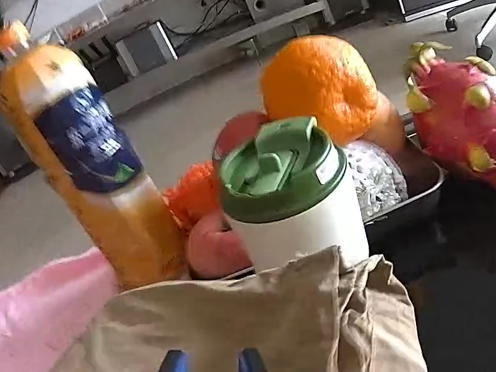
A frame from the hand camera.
If you pan a magnifier downward starting at the photo's top edge, which of the orange juice bottle seen at x=52, y=102 or the green lid does it pass over first? -> The orange juice bottle.
To move the green lid onto the spot of the orange juice bottle seen at x=52, y=102 by the shortest path, which way does it go in the image, right or left? -> Left.
